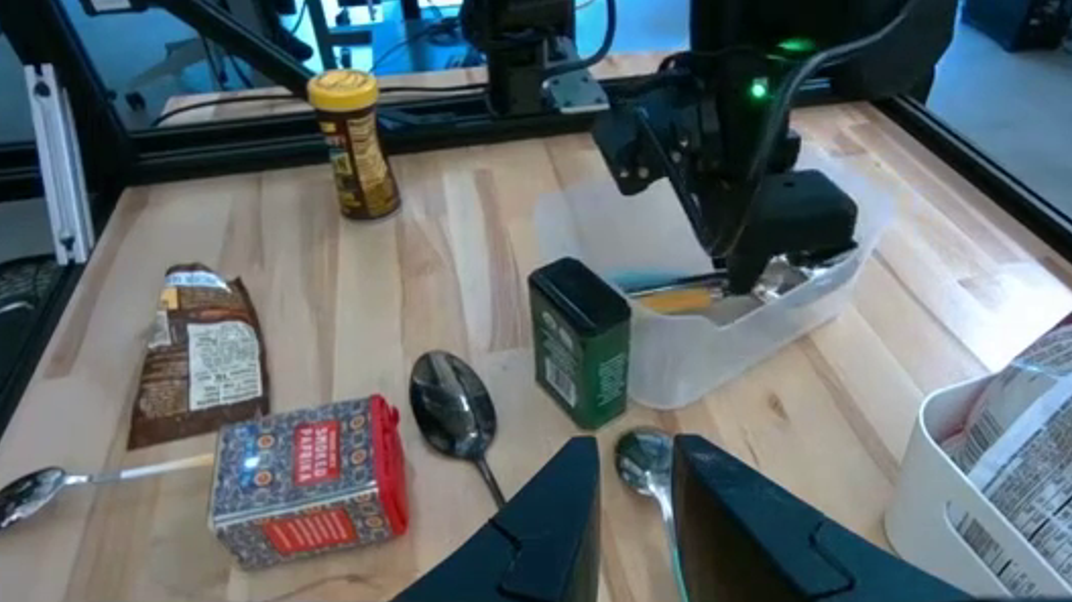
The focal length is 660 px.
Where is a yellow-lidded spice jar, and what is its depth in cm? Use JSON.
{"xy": [348, 147], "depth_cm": 49.1}
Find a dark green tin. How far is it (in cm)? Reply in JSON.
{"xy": [580, 346], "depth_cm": 33.5}
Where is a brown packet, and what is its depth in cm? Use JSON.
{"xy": [192, 363], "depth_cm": 40.2}
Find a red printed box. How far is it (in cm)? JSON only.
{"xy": [304, 483], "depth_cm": 30.5}
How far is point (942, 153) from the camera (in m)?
0.609
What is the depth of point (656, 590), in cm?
31.4
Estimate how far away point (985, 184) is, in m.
0.568
